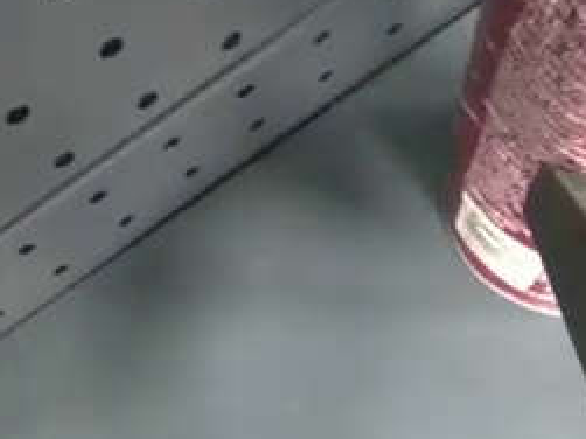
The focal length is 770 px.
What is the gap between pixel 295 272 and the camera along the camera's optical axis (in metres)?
0.241

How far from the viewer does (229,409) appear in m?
0.231

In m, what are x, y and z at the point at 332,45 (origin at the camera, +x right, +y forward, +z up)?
(0.011, 0.229, 0.051)

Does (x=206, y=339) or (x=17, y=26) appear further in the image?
(x=206, y=339)

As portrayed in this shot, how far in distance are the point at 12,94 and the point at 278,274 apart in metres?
0.106

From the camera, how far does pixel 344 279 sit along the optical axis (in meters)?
0.239

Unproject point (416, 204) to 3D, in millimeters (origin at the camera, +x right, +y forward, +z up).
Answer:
(37, 243, 5)

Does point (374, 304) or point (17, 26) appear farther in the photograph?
point (374, 304)

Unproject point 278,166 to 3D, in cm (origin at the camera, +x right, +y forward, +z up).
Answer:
(-0.5, 25.2, 1.7)

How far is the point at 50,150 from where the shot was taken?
0.626ft

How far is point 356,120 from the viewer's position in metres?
0.253

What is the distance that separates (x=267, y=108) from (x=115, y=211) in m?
0.056

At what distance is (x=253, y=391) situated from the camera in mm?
232

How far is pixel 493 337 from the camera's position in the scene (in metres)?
0.229

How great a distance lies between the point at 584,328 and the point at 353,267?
4.99 inches

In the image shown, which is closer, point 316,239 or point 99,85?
point 99,85

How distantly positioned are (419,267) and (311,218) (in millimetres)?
36

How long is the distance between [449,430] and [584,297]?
119 millimetres

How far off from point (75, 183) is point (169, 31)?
0.054 metres

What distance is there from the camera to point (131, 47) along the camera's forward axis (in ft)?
0.580

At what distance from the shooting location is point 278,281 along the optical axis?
0.790 feet
